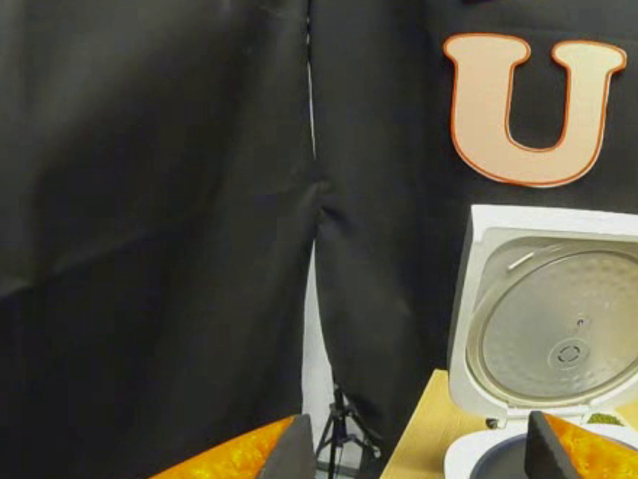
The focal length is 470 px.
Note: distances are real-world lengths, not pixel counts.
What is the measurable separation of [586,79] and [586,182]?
0.216m

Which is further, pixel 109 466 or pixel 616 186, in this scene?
pixel 616 186

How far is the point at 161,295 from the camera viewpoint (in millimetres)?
633

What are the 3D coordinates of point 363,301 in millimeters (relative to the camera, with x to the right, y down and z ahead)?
(99, 162, 1057)

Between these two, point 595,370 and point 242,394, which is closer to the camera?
point 595,370

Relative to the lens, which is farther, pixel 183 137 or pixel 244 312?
pixel 244 312

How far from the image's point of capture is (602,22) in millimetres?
627

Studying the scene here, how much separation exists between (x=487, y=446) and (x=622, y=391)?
160 millimetres

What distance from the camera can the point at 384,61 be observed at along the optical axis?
0.904 m

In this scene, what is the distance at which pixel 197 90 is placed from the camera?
0.641 metres

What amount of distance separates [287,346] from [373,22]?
82.6 cm

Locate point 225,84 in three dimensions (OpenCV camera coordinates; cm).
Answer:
(-16.1, -27.8, 70.3)

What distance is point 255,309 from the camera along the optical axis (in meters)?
0.868

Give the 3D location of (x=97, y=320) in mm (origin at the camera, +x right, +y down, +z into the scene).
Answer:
(-275, 109, 515)

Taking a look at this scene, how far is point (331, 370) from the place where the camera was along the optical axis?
1160mm

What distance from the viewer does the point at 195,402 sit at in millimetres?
711

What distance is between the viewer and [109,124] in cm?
49.5

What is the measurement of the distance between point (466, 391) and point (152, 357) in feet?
1.442

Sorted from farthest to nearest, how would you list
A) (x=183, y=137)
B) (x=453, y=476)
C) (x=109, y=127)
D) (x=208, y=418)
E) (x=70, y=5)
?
(x=208, y=418), (x=183, y=137), (x=109, y=127), (x=70, y=5), (x=453, y=476)

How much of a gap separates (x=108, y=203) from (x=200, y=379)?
1.229ft

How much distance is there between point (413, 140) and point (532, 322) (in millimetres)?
650

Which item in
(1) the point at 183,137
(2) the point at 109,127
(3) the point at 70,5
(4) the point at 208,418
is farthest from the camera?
(4) the point at 208,418

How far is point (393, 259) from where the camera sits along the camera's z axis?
1.031 metres
